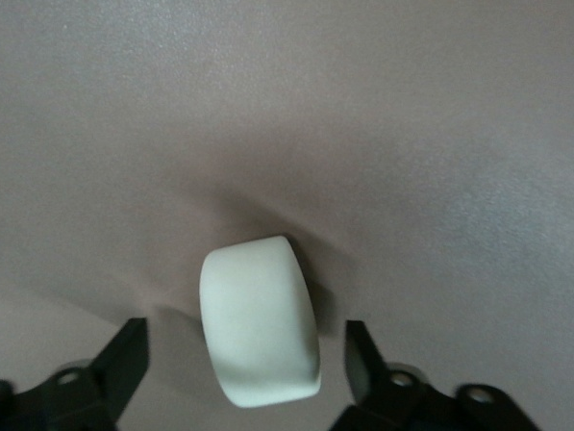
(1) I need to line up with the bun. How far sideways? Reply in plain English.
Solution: I need to move sideways to line up with the bun, and the move is 0.8 centimetres to the right.
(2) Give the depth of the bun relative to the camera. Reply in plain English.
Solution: Looking through the camera, the bun is about 12.1 centimetres away.
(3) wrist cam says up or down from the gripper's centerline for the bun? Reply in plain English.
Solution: Judging by the wrist camera, the tool tip reaches alignment with the bun by moving up.
